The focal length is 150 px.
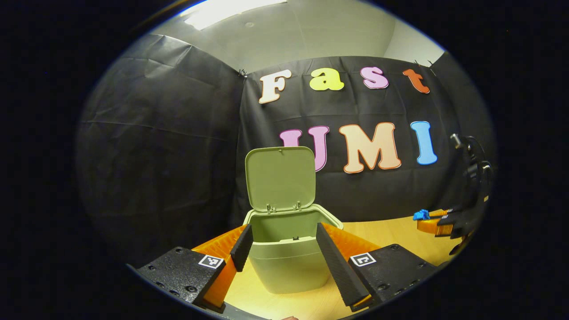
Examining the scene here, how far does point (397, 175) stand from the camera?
1.927 feet

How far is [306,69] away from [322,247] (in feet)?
3.655

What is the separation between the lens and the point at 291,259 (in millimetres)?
216

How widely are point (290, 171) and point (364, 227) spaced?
575 millimetres

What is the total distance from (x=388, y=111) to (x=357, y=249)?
2.831 feet

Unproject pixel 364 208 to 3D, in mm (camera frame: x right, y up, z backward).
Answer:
(449, -298, -659)

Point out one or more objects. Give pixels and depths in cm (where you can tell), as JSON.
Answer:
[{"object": "desktop", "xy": [400, 231]}, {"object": "crumpled paper", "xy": [420, 215]}, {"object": "bin lid", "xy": [280, 178], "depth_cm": 37.8}, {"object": "garbage bin", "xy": [286, 262], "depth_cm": 21.6}]

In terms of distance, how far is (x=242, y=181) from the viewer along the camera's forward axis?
947 mm

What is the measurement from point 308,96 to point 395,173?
2.431 ft

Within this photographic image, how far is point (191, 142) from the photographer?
571 millimetres

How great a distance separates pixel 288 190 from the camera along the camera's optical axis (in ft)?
1.266

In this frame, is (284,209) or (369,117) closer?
(284,209)

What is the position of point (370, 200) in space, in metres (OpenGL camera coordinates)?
(0.475, -0.246, -0.648)

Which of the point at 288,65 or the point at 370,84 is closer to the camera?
the point at 370,84

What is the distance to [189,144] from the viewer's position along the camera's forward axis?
558 millimetres

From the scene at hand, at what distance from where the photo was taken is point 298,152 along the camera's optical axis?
375 millimetres

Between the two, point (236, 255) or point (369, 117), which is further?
point (369, 117)

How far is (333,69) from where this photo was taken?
2.409 ft
